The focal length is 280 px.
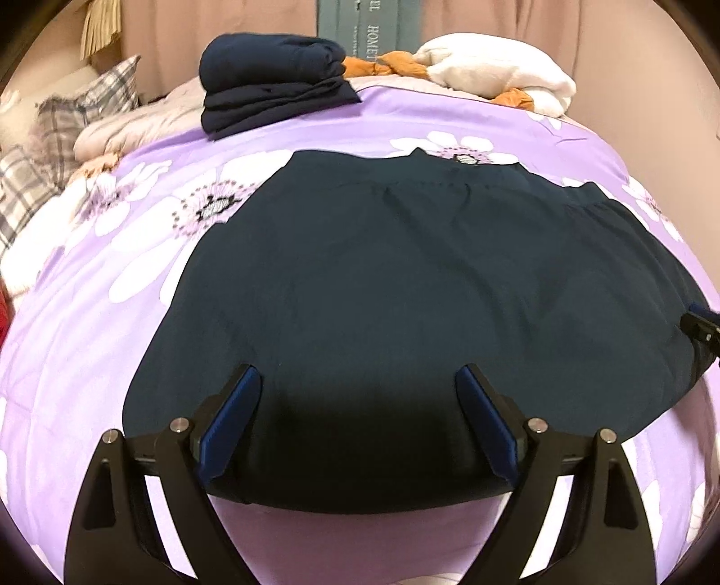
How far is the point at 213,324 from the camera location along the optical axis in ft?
0.45

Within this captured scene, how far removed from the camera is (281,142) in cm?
37.1

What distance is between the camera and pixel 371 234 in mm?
193

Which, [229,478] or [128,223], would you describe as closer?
[229,478]

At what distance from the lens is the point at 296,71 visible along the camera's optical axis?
37.6cm

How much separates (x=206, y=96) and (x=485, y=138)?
0.61m

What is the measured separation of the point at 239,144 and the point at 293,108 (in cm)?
12.7

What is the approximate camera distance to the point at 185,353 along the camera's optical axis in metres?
0.12

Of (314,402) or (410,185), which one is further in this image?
(410,185)

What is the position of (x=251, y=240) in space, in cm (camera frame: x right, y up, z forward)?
(-7.7, 3.9, 18.3)

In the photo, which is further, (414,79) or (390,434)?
(414,79)

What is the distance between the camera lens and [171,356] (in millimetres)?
122

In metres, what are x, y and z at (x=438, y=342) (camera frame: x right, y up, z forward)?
(0.040, -0.024, 0.136)

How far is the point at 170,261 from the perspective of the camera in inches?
8.11

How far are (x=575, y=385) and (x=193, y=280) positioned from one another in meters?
0.24

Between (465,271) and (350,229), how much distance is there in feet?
0.28

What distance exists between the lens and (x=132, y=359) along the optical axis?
143 millimetres
